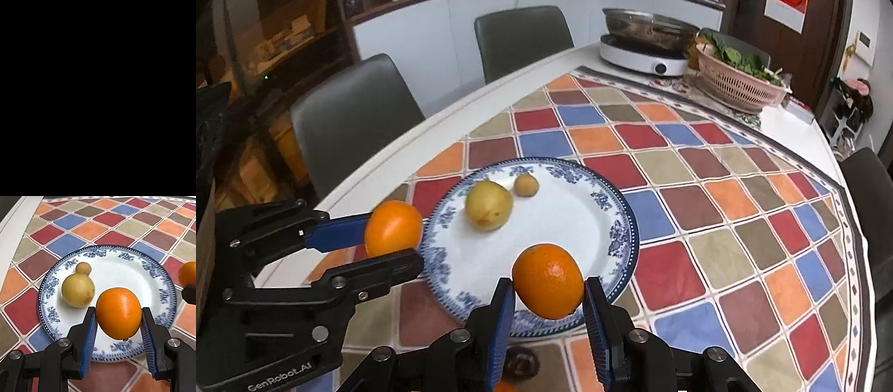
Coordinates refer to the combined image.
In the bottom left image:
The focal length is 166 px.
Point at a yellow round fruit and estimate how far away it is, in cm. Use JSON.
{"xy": [78, 291], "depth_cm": 21.3}
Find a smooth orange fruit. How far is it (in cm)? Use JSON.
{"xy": [119, 313], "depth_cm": 10.7}
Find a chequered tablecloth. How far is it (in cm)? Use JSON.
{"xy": [147, 227], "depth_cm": 41.4}
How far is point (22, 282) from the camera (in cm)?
26.5
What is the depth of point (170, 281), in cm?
26.9
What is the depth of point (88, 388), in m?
0.16
